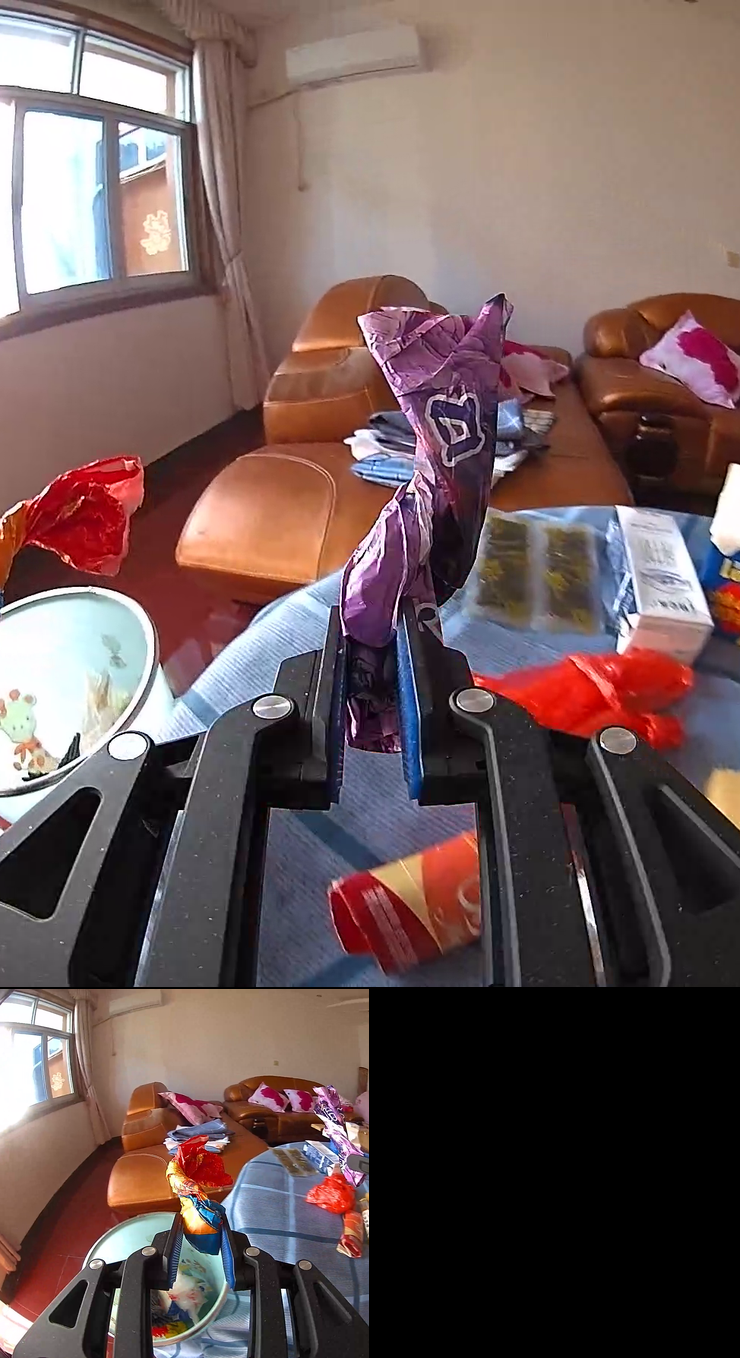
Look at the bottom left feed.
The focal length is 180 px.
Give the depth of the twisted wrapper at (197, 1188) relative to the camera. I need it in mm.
About 124 mm.

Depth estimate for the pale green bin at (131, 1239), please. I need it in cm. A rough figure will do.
About 30 cm.

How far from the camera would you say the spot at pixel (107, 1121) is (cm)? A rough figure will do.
About 254 cm.

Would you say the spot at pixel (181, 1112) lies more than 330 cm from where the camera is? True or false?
False.

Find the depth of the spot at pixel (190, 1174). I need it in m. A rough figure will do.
About 0.17 m.

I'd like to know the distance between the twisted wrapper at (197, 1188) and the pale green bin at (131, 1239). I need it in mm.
About 230 mm.

